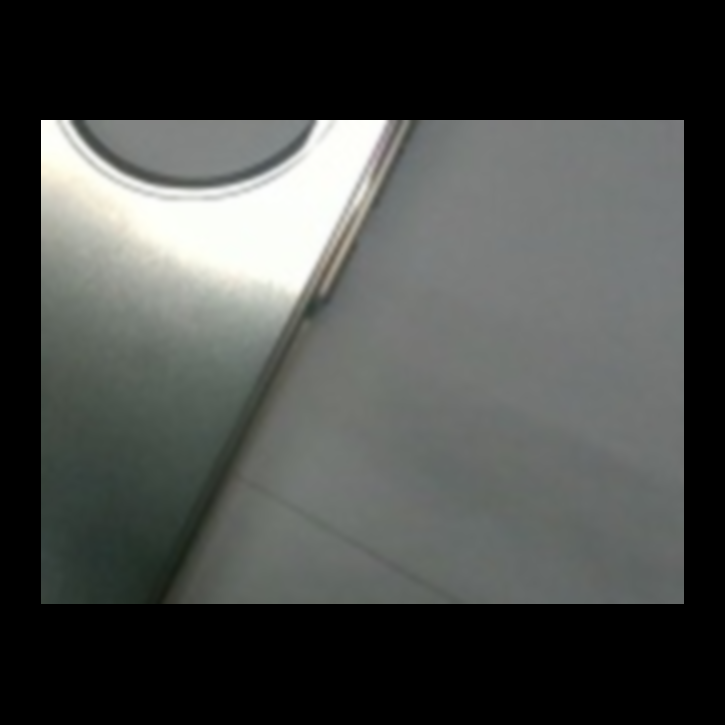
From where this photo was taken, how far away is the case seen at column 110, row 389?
The case seen at column 110, row 389 appears at a camera distance of 144mm.
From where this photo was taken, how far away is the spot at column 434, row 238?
The spot at column 434, row 238 appears at a camera distance of 150mm.
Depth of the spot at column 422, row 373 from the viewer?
The spot at column 422, row 373 lies at roughly 147mm from the camera.
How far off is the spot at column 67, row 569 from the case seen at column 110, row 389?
The direct distance between the case seen at column 110, row 389 and the spot at column 67, row 569 works out to 30mm.
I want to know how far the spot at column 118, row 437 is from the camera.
The estimated depth of the spot at column 118, row 437 from the camera is 143mm.
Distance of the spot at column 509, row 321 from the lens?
Relative to the camera, the spot at column 509, row 321 sits at a depth of 149mm.
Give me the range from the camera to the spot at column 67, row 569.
The depth of the spot at column 67, row 569 is 140mm.
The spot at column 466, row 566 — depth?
From the viewpoint of this photo, the spot at column 466, row 566 is 144mm away.
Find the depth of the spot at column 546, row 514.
Seen from the camera, the spot at column 546, row 514 lies at a depth of 146mm.
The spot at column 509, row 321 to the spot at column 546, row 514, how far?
Straight-line distance, the spot at column 509, row 321 to the spot at column 546, row 514: 30mm.
